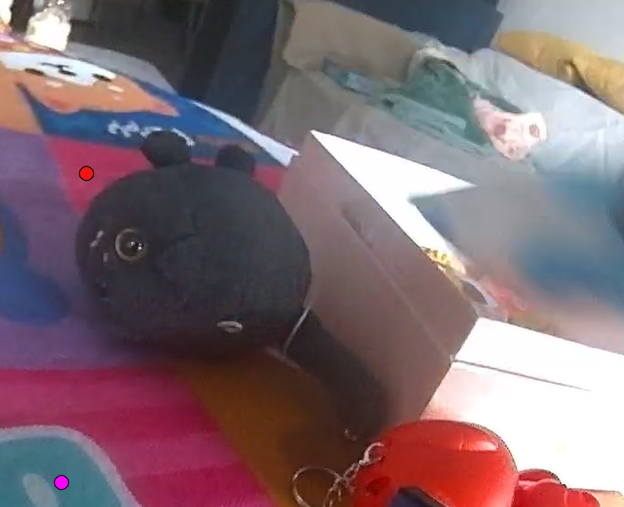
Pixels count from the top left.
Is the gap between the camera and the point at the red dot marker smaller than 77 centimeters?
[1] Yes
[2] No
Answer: [1] Yes
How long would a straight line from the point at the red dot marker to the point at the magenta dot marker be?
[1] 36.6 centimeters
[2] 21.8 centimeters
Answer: [2] 21.8 centimeters
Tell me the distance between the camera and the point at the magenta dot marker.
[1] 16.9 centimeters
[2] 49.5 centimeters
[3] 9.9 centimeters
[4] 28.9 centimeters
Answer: [1] 16.9 centimeters
